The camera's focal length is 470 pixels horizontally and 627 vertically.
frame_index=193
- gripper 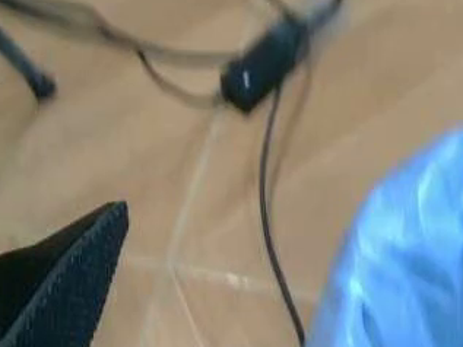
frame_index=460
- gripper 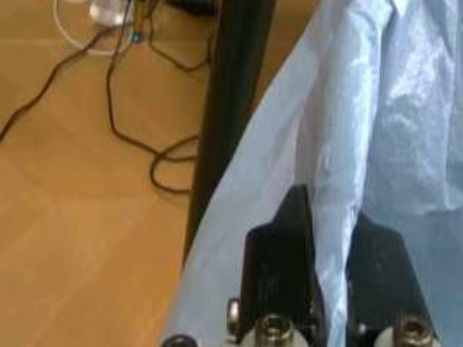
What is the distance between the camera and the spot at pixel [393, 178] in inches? From the lens, the spot at pixel [393, 178] is about 5.1 inches away.
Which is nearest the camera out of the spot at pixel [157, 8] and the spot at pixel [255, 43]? Checking the spot at pixel [157, 8] against the spot at pixel [255, 43], the one with less depth is the spot at pixel [255, 43].
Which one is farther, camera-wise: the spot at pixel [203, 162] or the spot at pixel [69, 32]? Of the spot at pixel [203, 162] and the spot at pixel [69, 32], the one with the larger depth is the spot at pixel [69, 32].
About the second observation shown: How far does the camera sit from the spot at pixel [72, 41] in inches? The camera sees the spot at pixel [72, 41] at a depth of 48.1 inches.
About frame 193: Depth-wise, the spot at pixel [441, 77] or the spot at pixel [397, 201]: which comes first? Of the spot at pixel [397, 201] and the spot at pixel [441, 77], the one nearer the lens is the spot at pixel [397, 201].
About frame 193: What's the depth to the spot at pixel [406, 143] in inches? The spot at pixel [406, 143] has a depth from the camera of 21.7 inches.
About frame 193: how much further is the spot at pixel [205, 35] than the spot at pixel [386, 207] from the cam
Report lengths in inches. The extra depth of the spot at pixel [205, 35] over the spot at pixel [386, 207] is 20.8 inches.
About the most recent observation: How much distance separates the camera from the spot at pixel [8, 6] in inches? The spot at pixel [8, 6] has a depth from the camera of 49.5 inches.
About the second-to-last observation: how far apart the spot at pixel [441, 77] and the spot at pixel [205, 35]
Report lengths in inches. The spot at pixel [441, 77] and the spot at pixel [205, 35] are 13.6 inches apart.
